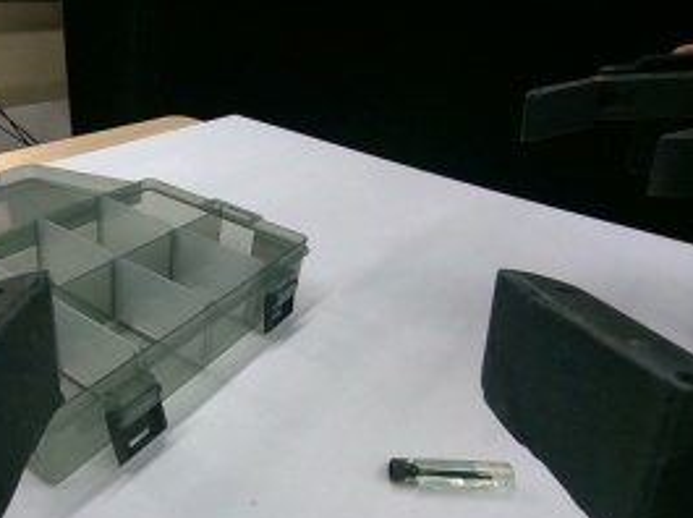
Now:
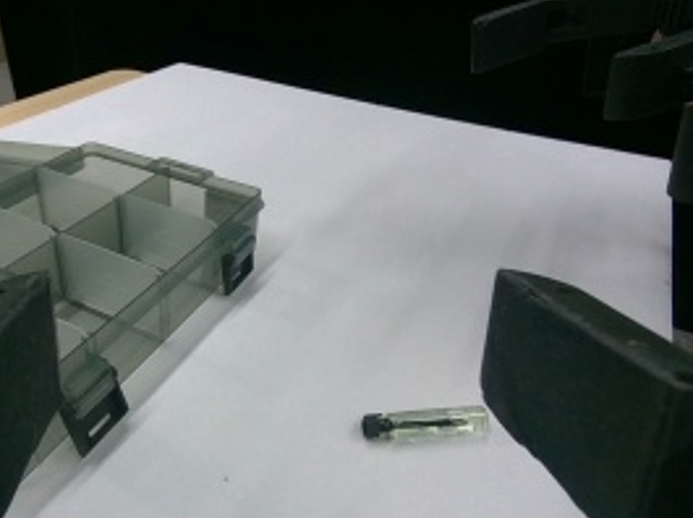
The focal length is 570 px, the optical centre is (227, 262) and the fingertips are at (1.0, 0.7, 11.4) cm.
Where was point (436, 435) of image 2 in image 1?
[461, 486]
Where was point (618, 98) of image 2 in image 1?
[663, 176]
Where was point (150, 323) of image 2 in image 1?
[192, 350]
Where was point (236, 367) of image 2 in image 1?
[271, 400]
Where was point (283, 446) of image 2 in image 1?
[311, 478]
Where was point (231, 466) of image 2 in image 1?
[259, 492]
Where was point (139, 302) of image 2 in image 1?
[184, 329]
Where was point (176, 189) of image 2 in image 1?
[226, 229]
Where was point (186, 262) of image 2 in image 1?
[232, 297]
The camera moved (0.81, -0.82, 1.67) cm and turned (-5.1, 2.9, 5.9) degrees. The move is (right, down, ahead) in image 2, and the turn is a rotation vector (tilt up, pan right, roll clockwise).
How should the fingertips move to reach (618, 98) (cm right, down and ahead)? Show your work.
Match in image 1: (663, 176)
Lens distortion: small, but the point shifts too little to triangulate reliably
Depth ≈ 19.3 cm
Right of the camera ≈ 13.4 cm
Down from the camera ≈ -5.6 cm
From the fingertips = (right, down, depth) - fingertips = (13.4, -5.6, 19.3) - (1.0, 0.7, 11.4) = (12.4, -6.3, 7.9) cm
Is that point where the fingertips would close? no
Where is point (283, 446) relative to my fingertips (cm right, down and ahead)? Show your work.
Match in image 1: (311, 478)
Lens distortion: small
With the camera's turn undone = (311, 478) rotated by (5.1, -2.9, -5.9) degrees = (298, 413)
Disparity in y = 413 - 446 = -33 px
Pixels from centre = 413 - 262 = 151 px
Depth = (focal length × move down - pixels from centre × move ahead) / disparity = (570 × (-0.82) - 151 × 1.67) / (-33) = (-467.4 - 252.17) / (-33) = -719.57 / (-33) = 21.8 cm
Right of the camera = (x - centre x) × depth / focal length = (283 - 227) × 21.8 / 570 = 2.1 cm
Down from the camera = (y - centre y) × depth / focal length = (446 - 262) × 21.8 / 570 = 7.0 cm
From the fingertips = (right, down, depth) - fingertips = (2.1, 7.0, 21.8) - (1.0, 0.7, 11.4) = (1.1, 6.3, 10.4) cm
Is that point where the fingertips would close? no
